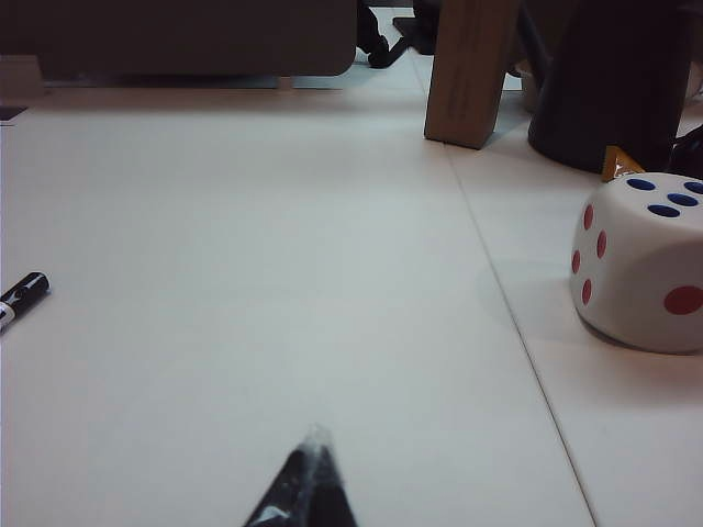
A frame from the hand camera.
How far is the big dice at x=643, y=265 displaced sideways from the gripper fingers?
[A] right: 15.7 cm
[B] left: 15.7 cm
[A]
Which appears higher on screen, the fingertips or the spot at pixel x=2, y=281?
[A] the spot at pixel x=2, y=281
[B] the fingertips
[A]
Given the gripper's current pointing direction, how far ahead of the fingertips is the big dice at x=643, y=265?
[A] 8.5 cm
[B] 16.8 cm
[B]
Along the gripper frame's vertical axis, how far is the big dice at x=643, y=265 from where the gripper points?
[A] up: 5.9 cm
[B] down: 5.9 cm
[B]
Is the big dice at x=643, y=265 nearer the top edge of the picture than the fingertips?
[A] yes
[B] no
[A]
